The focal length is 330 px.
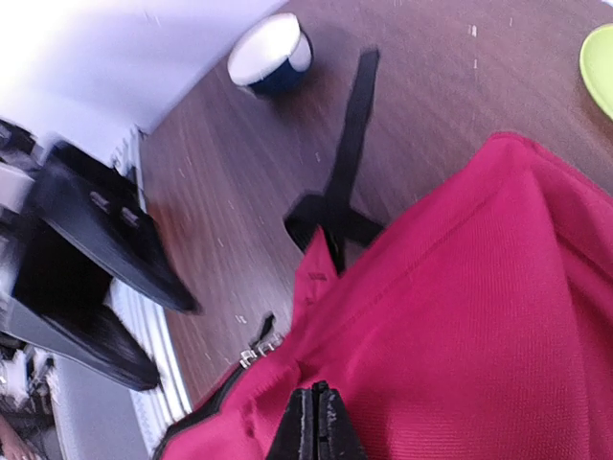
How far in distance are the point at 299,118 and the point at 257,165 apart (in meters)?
0.08

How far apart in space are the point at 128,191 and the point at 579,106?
36.8cm

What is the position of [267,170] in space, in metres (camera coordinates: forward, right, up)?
(0.379, -0.052, 0.068)

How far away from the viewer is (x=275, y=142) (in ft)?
1.27

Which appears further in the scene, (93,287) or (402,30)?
(402,30)

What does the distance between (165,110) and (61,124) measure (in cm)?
24.6

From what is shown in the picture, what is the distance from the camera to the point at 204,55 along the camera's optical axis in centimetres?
56.1

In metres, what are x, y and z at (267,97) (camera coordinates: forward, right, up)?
(0.391, -0.056, 0.167)

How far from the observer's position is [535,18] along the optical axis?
0.26 meters

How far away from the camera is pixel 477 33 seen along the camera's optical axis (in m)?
0.29

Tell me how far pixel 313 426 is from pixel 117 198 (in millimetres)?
132

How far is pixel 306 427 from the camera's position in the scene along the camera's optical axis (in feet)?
0.23

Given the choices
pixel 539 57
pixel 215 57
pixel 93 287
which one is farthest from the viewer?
pixel 215 57

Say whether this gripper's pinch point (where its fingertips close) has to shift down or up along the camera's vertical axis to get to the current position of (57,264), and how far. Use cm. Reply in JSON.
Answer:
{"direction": "up", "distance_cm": 3.7}

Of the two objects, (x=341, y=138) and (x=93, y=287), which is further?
(x=341, y=138)

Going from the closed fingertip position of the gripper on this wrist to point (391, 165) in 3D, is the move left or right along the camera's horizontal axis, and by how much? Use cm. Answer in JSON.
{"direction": "right", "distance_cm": 7.5}

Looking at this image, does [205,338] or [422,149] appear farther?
[205,338]

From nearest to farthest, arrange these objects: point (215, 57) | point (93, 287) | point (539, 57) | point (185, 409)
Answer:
point (93, 287)
point (539, 57)
point (185, 409)
point (215, 57)

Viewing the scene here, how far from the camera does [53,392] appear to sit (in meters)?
0.56

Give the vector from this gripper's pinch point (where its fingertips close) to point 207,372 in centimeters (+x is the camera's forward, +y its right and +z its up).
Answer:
(24.4, -12.1, -11.1)

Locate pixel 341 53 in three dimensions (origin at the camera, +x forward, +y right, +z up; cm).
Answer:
(38.3, 4.0, 22.8)

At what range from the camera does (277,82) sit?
36.3cm

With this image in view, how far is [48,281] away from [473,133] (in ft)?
1.08

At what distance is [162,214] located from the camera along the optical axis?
1.541ft

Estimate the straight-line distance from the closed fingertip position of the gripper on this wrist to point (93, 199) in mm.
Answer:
113

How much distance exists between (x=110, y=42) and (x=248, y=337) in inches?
22.55

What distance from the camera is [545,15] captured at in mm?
251
